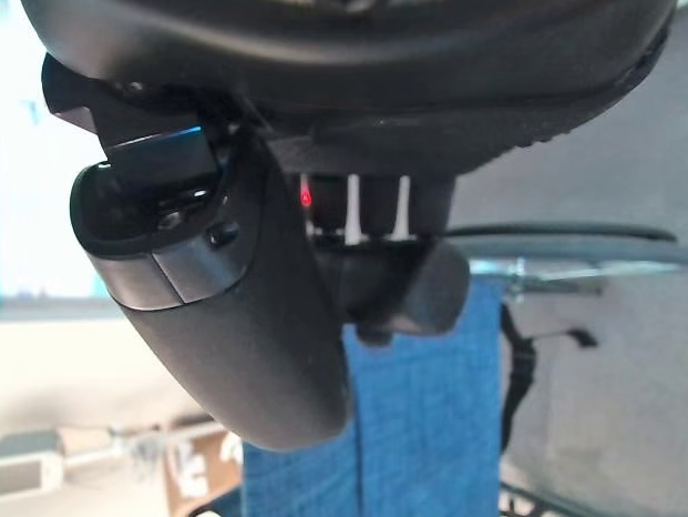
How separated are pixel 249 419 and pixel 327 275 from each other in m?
0.06

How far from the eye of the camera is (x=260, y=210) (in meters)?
0.06

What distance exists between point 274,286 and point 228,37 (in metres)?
0.04

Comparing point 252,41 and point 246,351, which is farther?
point 246,351

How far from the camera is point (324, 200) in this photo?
0.14 meters

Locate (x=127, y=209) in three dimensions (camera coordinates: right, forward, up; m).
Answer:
(-0.040, 0.062, 0.009)

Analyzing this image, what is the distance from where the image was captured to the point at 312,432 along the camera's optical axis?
0.282 feet

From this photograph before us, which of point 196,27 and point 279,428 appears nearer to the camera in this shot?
point 196,27

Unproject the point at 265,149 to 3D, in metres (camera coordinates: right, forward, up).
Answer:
(-0.016, 0.069, 0.022)

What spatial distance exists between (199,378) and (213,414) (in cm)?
1.5

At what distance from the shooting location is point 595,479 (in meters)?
0.57

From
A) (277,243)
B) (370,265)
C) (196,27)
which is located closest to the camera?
(196,27)

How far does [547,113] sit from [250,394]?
0.260ft

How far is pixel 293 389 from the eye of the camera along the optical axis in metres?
0.07

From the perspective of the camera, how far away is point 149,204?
0.06 m

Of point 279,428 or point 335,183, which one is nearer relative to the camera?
point 279,428

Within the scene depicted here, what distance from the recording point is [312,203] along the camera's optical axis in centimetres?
14.1

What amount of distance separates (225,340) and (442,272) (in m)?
0.08

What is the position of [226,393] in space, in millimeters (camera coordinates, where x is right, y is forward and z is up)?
(-26, 72, -29)

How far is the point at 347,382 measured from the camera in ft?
0.30

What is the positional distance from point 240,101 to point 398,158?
37mm

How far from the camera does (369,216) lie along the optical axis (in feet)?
0.45

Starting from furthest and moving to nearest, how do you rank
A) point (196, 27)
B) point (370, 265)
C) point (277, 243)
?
point (370, 265) → point (277, 243) → point (196, 27)
